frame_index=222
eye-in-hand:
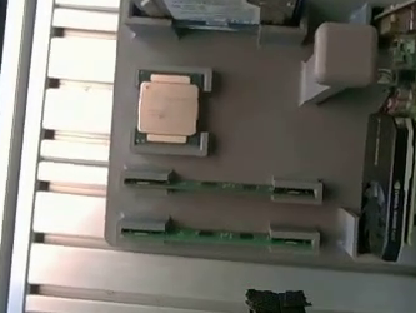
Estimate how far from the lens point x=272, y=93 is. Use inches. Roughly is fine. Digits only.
15
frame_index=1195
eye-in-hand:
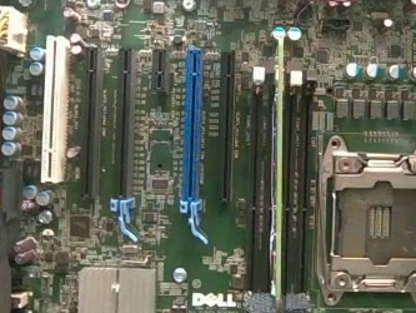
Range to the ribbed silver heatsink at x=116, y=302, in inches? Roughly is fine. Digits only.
12
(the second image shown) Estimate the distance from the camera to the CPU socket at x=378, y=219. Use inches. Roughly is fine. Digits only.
12
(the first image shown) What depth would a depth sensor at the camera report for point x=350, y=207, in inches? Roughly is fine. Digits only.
14
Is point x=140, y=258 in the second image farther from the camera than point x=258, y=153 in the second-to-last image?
no
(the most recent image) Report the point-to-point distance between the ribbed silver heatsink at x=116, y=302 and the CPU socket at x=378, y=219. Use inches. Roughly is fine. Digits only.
7
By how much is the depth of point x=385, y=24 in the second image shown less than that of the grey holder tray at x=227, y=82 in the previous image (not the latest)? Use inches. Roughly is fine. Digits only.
3
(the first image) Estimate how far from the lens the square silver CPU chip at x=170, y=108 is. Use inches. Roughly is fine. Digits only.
14
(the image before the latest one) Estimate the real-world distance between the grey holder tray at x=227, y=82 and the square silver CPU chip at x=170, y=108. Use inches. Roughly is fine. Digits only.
2
